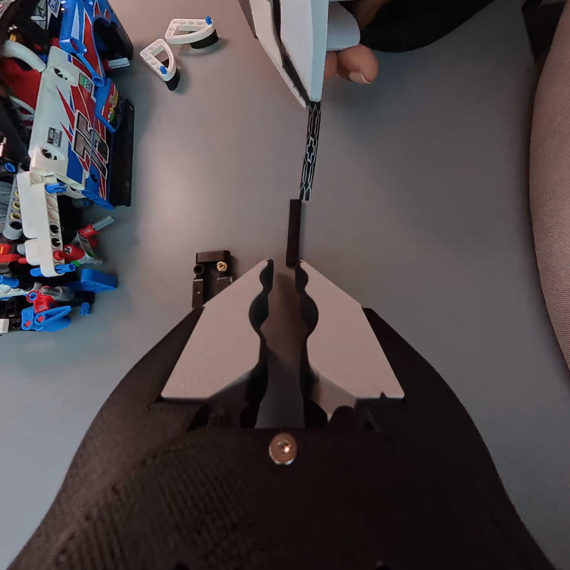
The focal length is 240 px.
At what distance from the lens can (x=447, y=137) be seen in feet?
0.555

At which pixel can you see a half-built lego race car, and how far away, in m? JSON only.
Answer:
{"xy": [71, 148], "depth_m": 0.153}

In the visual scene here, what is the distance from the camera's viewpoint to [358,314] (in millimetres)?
92

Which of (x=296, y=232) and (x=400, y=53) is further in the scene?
(x=400, y=53)

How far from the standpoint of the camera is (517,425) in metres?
0.125

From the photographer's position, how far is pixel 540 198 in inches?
5.63

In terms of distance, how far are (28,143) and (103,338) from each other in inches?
4.94

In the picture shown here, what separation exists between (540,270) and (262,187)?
180mm

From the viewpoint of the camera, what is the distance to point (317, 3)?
0.316 feet

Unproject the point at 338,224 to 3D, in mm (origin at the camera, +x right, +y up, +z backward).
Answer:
(37, 41, -162)

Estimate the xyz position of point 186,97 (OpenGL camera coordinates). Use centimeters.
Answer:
(-8.3, 15.8, -20.2)

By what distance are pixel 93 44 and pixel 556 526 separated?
1.297ft

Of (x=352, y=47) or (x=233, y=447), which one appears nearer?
(x=233, y=447)

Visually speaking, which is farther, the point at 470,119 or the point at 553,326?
the point at 470,119

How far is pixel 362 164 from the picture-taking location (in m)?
0.171

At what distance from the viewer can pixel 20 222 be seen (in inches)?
5.63

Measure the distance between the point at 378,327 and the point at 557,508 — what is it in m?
0.137

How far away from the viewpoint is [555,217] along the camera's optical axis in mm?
133
